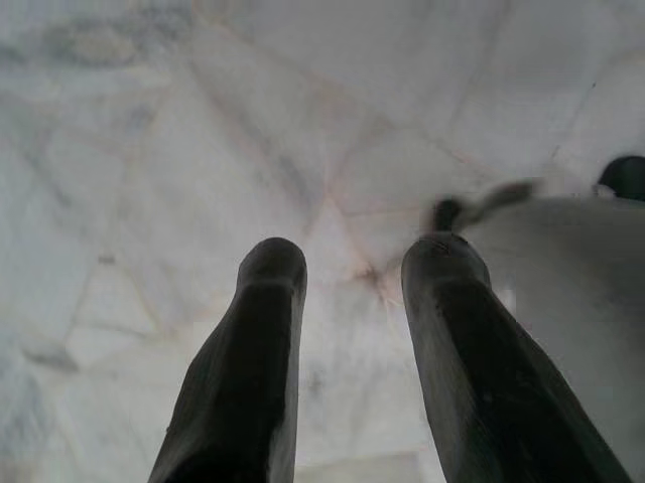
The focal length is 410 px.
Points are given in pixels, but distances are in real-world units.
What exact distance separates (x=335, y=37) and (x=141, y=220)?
397 mm

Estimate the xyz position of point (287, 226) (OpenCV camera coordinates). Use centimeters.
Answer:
(-5.8, -2.2, 61.4)

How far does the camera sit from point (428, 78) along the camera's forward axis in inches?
21.50

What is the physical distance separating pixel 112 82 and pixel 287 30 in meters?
0.276

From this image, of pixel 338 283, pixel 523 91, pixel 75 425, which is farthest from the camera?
pixel 75 425

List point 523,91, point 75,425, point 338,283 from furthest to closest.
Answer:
point 75,425
point 338,283
point 523,91

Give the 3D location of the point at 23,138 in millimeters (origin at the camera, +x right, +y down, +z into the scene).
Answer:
(-484, -166, 664)

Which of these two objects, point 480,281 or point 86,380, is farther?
point 86,380

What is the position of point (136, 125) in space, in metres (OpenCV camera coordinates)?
(-0.286, -0.175, 0.624)

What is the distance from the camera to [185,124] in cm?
61.0

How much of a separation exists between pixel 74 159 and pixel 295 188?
36.1cm

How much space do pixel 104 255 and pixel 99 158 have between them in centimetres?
15.4

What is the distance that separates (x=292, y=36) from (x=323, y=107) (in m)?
0.102

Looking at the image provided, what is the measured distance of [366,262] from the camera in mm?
605

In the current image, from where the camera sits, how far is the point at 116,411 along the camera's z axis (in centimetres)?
74.1

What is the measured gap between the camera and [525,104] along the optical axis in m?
0.534

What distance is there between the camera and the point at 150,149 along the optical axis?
2.057 ft

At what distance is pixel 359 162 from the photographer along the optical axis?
0.579 meters

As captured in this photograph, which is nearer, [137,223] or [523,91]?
[523,91]

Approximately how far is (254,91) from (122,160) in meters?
0.235

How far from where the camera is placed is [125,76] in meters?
0.614

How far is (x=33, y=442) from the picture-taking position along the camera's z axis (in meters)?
0.793

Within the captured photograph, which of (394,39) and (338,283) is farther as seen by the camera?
(338,283)
